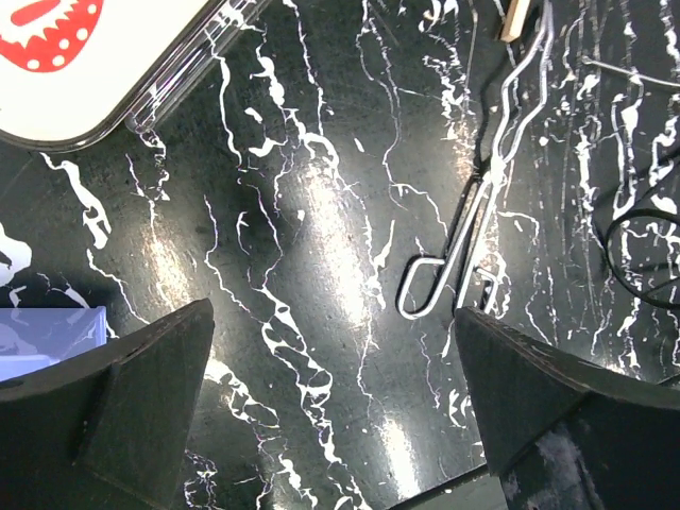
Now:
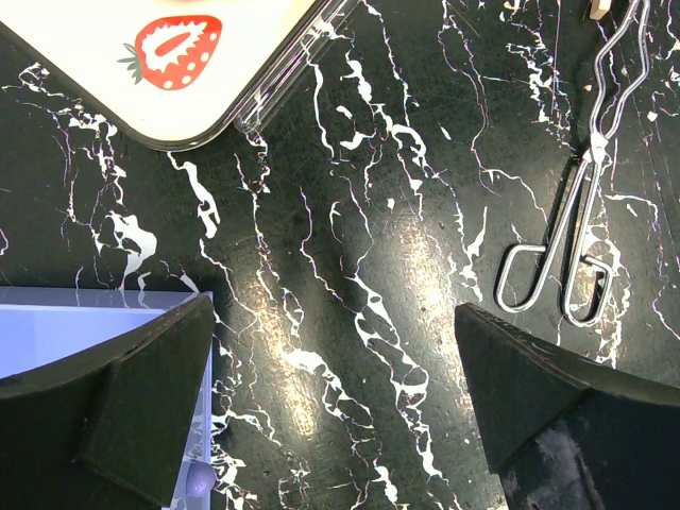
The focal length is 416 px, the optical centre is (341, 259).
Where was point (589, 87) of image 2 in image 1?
[494, 108]
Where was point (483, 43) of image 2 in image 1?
[402, 52]
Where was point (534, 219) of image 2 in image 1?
[436, 233]
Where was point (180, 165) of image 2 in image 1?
[56, 164]
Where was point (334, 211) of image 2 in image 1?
[241, 222]
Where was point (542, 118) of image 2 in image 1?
[451, 136]
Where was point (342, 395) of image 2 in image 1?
[249, 400]
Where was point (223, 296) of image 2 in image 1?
[118, 310]
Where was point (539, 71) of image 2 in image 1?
[451, 88]
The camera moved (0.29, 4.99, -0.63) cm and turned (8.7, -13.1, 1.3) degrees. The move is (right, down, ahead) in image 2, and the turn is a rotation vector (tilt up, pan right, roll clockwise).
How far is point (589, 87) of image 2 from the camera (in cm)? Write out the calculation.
Same point in image 1: (494, 108)
Lens distortion: small
Without the rotation = (494, 108) rotated by (-8.7, 13.1, -1.3) degrees = (601, 159)
Shift in y = 159 - 87 = 72 px
Pixels from centre = 159 - 259 = -100 px
Depth = (focal length * move down - pixels from centre * move ahead) / shift = (416 * 4.99 - (-100) * (-0.63)) / 72 = (2075.84 - 63) / 72 = 2012.84 / 72 = 28.0 cm
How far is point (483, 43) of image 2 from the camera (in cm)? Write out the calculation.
Same point in image 1: (402, 52)
Lens distortion: small
Without the rotation = (402, 52) rotated by (-8.7, 13.1, -1.3) degrees = (493, 114)
Shift in y = 114 - 43 = 71 px
Pixels from centre = 114 - 259 = -145 px
Depth = (focal length * move down - pixels from centre * move ahead) / shift = (416 * 4.99 - (-145) * (-0.63)) / 71 = (2075.84 - 91.35) / 71 = 1984.49 / 71 = 28.0 cm
